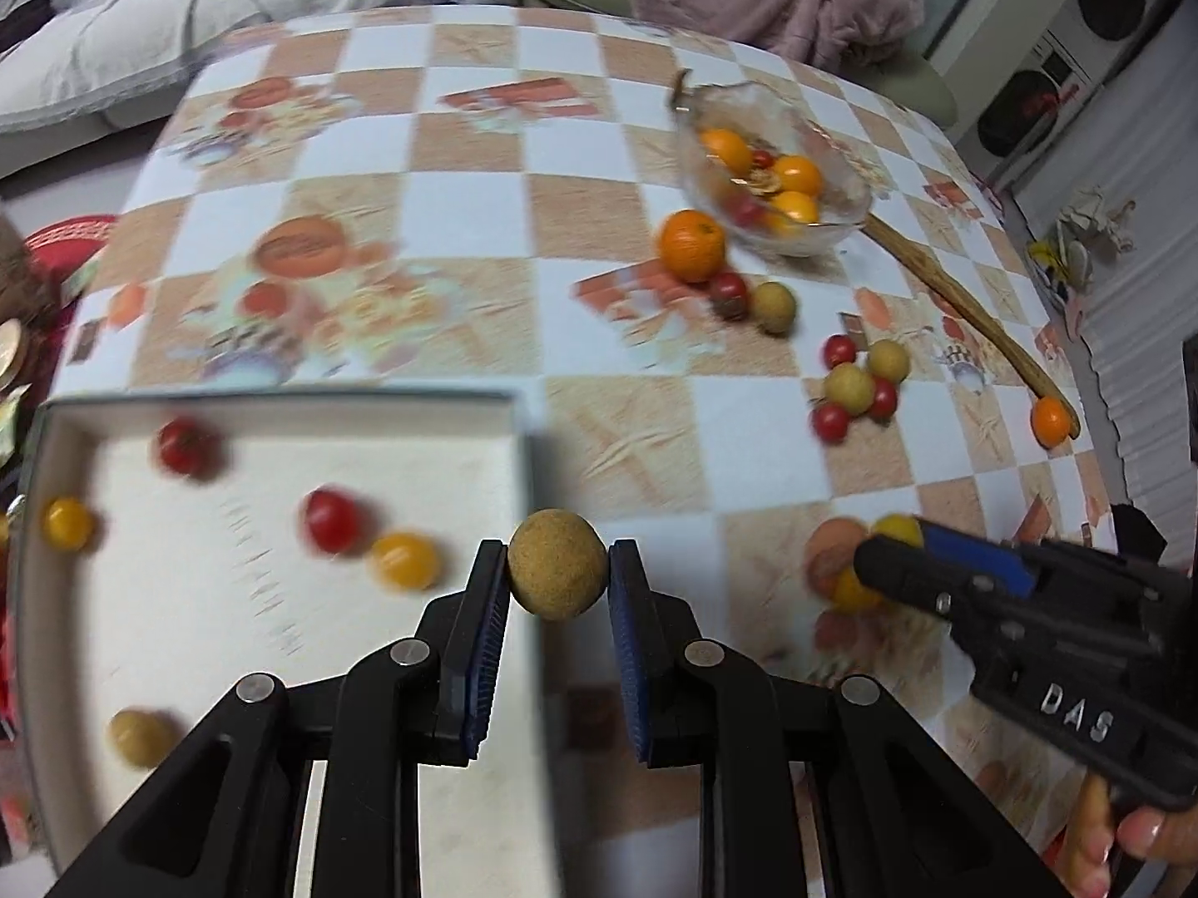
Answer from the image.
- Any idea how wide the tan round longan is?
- 0.9 inches
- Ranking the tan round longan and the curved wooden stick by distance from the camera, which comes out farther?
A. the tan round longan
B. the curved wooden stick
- B
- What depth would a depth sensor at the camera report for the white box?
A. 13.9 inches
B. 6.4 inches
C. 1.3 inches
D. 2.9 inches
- B
